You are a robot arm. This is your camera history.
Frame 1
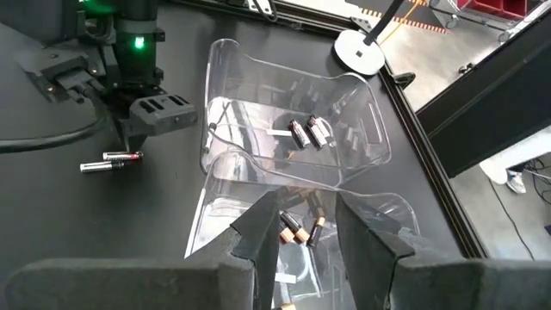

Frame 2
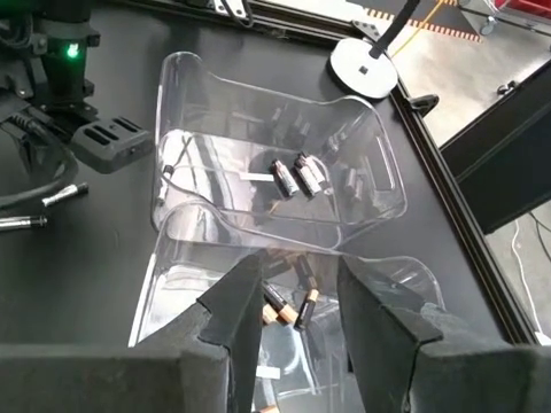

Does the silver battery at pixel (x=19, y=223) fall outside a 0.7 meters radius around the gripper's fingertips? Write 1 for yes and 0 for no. 0
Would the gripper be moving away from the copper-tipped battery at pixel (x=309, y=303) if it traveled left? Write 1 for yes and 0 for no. 1
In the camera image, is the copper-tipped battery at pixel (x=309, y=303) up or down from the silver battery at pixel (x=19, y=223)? down
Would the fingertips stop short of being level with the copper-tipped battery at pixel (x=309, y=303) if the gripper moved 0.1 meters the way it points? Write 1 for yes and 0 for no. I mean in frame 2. 1
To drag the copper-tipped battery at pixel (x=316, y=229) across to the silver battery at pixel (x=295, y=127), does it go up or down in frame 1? up
